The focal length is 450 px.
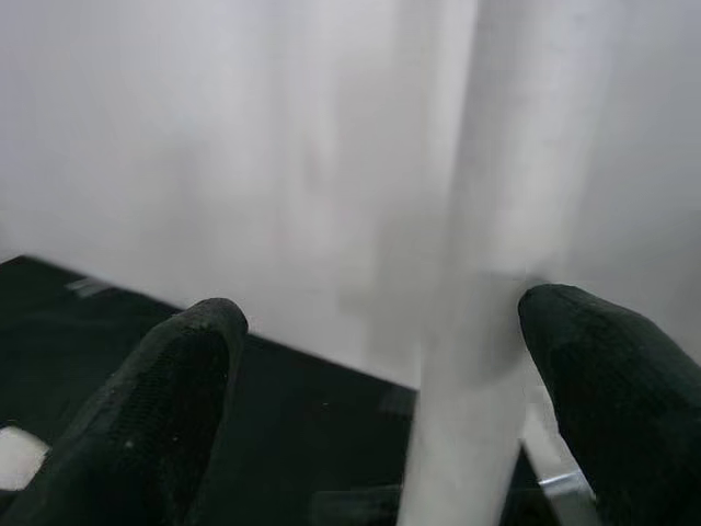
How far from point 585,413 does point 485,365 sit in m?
0.029

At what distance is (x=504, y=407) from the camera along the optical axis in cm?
10.6

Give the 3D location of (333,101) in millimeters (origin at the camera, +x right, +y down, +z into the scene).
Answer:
(-17, -133, 374)

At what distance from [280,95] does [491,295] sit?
13.61 inches

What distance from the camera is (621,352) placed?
6.9 centimetres

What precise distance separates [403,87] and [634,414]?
321 millimetres

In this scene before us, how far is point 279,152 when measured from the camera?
420 millimetres

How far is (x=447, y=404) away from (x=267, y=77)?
356mm

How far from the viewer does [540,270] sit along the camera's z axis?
0.100 m

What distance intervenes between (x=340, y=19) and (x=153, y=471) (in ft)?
1.162

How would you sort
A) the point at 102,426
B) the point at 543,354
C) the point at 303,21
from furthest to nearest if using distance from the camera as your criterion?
the point at 303,21
the point at 543,354
the point at 102,426

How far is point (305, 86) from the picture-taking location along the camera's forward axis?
1.246ft

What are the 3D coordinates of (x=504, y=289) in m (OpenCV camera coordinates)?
(0.033, 0.006, 0.098)

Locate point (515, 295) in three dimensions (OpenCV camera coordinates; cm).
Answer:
(3.5, 0.8, 9.8)

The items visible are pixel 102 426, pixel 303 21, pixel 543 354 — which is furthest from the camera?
pixel 303 21

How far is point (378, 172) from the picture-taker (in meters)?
0.384

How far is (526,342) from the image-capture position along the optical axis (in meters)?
0.093

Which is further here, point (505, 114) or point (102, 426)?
point (505, 114)

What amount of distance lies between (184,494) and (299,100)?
366 millimetres

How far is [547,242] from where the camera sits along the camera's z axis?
3.89 inches

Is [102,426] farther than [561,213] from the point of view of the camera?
No

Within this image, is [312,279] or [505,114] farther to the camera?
[312,279]

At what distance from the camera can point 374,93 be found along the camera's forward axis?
356 mm
